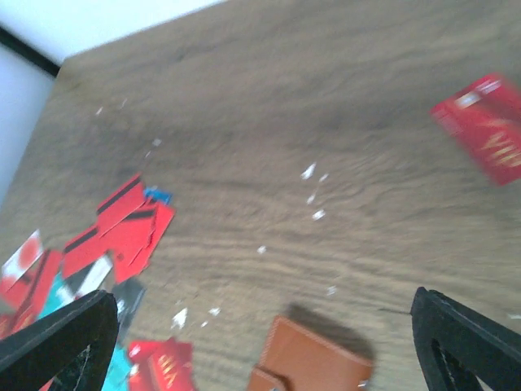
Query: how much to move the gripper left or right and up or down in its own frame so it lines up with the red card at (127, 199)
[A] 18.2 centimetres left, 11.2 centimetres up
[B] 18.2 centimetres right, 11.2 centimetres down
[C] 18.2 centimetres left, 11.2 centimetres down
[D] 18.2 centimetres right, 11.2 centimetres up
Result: C
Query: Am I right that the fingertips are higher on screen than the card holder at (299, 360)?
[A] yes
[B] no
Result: A
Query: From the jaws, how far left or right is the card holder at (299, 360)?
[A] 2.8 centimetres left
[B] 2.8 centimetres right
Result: B
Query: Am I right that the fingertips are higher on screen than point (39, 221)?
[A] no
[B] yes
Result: A
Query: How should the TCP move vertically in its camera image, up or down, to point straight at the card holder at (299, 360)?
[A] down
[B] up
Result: A
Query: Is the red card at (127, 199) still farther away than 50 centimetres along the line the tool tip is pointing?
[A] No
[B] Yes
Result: A
